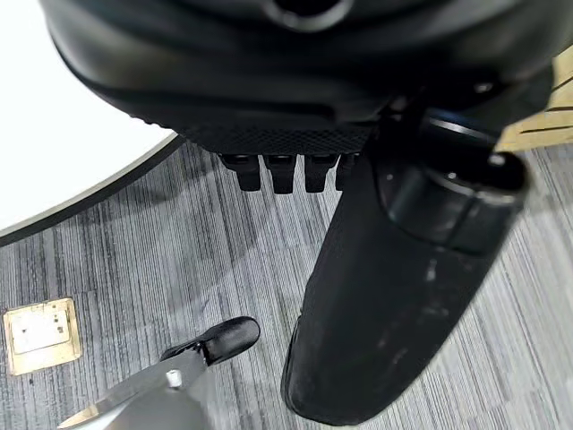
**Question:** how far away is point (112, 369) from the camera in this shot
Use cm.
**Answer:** About 55 cm from the camera.

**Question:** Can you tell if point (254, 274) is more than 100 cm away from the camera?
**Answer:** No

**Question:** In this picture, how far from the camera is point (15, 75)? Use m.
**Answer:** Maybe 0.23 m.

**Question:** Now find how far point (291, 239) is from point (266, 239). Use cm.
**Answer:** It's about 6 cm.

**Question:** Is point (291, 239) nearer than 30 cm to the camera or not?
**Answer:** No

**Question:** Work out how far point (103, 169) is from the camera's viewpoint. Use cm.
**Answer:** Estimated at 23 cm.

